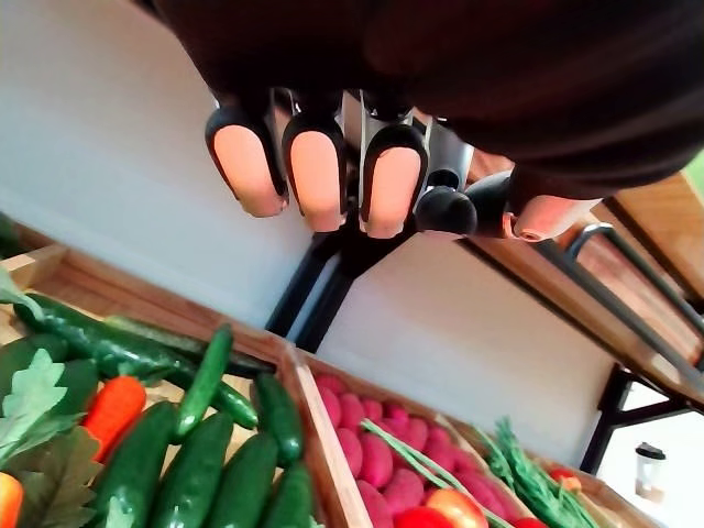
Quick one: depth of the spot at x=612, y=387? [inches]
42.0 inches.
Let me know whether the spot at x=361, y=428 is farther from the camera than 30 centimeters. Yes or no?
Yes.
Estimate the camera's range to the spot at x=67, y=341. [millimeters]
322 millimeters.
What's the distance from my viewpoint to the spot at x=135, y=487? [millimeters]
217 millimeters.
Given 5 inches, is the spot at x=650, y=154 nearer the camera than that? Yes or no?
Yes.
